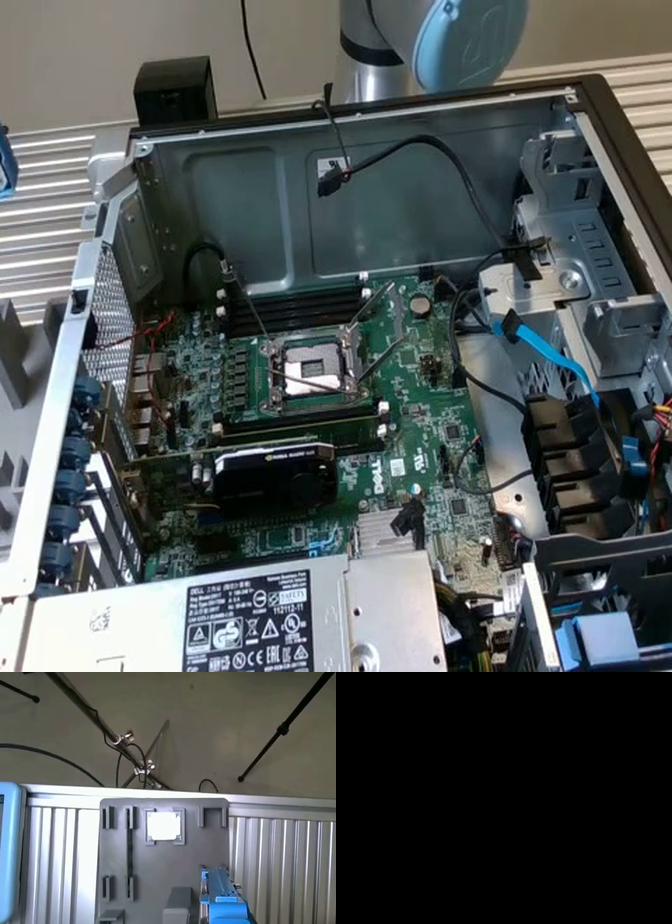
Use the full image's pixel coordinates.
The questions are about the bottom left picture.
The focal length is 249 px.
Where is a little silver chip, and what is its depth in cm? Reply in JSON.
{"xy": [164, 826], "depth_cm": 38.7}
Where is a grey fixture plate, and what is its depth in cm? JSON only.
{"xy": [189, 868], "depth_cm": 40.0}
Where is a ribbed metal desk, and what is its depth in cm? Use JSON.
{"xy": [316, 880], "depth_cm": 41.3}
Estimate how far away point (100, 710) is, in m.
1.24
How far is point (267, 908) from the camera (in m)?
0.41
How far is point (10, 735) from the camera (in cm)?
122.5
